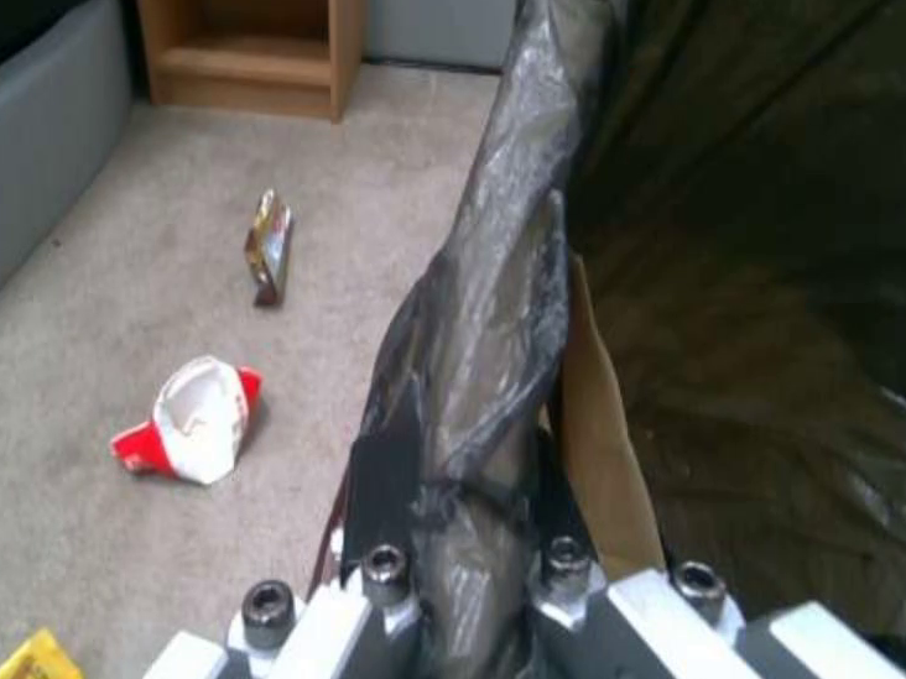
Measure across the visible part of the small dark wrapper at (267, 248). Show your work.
Physical span: about 6.6 cm
Edges: (244, 245), (289, 251)
Span in pixels = sqrt((289 - 244)^2 + (251 - 245)^2) = 45 px
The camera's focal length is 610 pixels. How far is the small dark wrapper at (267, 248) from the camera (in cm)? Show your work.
Distance from the camera = focal length * physical span / span in pixels = 610 * 6.6 / 45 = 89.5 cm
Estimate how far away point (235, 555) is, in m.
0.59
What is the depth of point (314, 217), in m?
1.01
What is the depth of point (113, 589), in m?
0.56
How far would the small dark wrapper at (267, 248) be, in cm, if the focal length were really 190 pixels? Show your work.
Distance from the camera = focal length * physical span / span in pixels = 190 * 6.6 / 45 = 27.9 cm
